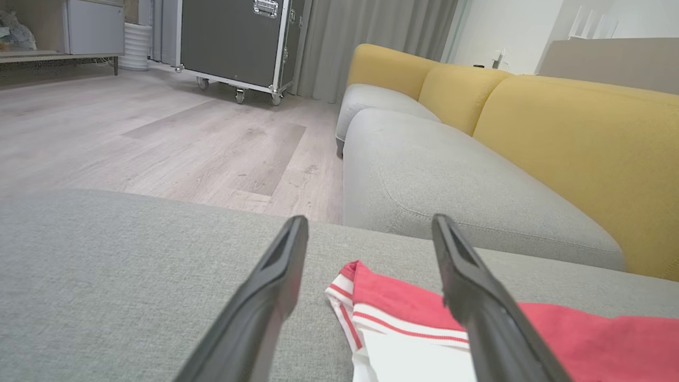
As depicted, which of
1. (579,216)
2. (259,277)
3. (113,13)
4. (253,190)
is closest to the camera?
(259,277)

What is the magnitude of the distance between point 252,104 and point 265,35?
51.8 centimetres

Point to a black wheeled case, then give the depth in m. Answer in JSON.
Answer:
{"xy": [238, 11], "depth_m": 2.179}

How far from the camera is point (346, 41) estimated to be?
321.5 centimetres

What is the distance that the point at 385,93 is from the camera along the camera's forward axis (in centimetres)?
216.3

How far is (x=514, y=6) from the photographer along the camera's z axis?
1945mm

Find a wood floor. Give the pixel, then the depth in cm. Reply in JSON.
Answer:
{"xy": [115, 134], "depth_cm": 140.9}

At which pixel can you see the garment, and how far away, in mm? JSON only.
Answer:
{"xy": [394, 290], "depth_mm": 218}

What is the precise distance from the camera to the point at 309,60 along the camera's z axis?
3285 millimetres

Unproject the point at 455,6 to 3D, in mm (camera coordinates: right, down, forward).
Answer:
(1157, -1848, 3098)

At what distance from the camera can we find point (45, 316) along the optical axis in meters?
0.192

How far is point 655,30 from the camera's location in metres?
1.210

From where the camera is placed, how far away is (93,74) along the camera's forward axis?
7.484 ft

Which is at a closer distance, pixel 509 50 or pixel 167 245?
pixel 167 245

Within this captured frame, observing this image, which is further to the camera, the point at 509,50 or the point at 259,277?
the point at 509,50

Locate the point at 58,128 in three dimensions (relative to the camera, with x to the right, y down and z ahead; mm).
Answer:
(-1125, -249, 1336)

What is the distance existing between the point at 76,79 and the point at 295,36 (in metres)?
1.549

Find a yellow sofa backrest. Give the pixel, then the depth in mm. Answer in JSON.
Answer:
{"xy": [602, 147], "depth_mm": 766}

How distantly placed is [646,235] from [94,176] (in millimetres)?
1516

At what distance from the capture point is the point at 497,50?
6.787 ft

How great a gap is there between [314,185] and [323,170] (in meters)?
0.196
